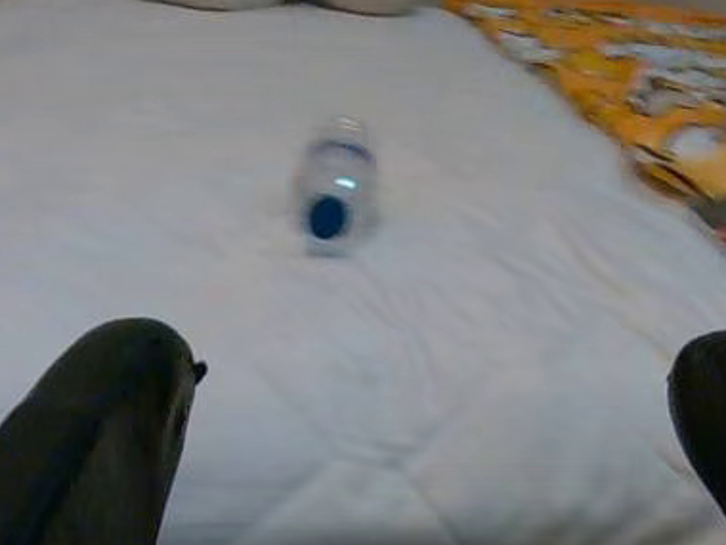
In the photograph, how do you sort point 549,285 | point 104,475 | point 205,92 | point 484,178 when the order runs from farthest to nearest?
point 205,92 > point 484,178 > point 549,285 > point 104,475

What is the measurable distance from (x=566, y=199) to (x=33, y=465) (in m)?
0.643

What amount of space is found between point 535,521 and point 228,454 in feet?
0.534

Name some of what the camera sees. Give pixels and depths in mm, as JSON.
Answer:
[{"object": "bottle", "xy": [333, 188], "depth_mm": 534}]

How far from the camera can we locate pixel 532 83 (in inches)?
40.13

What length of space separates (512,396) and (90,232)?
0.313 m

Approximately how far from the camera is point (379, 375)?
0.440m

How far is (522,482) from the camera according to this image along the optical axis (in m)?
0.405

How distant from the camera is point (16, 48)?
0.984m

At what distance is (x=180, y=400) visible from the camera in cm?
9.8

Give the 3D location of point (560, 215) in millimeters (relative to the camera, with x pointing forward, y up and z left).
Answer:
(644, 47, -164)

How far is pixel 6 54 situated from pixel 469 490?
82.8 centimetres

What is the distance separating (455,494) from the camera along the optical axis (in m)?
0.399

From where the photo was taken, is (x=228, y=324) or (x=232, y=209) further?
(x=232, y=209)

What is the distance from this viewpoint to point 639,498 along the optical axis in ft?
1.336

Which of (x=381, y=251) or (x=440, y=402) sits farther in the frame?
(x=381, y=251)

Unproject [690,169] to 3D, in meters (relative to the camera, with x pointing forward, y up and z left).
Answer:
(0.704, 0.094, -0.299)

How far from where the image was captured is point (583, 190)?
69.7cm
